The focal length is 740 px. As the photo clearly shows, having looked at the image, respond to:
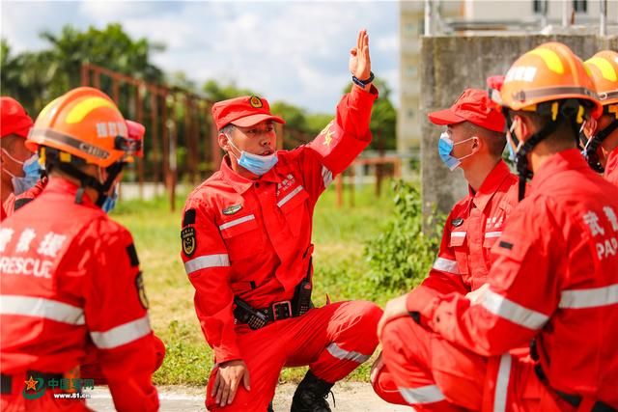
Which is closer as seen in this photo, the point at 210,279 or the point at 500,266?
the point at 500,266

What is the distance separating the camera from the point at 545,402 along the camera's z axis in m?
2.99

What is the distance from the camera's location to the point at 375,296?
741 cm

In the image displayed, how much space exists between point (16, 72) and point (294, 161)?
39.9 metres

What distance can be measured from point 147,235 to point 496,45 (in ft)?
24.7

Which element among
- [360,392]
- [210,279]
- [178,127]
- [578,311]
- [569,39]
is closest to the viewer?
[578,311]

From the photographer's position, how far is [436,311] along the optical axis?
10.3 ft

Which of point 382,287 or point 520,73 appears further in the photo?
point 382,287

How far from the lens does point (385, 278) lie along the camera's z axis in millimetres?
7656

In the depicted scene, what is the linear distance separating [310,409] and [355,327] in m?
0.57

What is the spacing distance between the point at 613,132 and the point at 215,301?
251 centimetres

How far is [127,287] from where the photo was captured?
3004mm

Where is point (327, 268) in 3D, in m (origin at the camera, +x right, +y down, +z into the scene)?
(0.22, 0.75, 8.78)

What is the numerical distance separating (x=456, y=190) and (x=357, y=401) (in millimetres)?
3288

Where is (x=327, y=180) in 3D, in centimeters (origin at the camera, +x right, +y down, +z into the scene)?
(12, -16, 468)

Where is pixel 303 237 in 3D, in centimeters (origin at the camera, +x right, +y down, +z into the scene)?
(-3, 19, 447)

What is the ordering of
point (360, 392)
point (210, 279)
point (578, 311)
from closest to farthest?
point (578, 311) < point (210, 279) < point (360, 392)

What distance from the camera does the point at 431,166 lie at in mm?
7582

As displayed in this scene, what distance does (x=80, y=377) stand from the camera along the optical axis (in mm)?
3500

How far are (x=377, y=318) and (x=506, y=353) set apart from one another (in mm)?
1222

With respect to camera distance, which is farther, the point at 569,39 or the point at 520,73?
the point at 569,39

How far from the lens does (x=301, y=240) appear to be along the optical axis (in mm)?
4457

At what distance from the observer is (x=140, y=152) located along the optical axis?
3395 mm
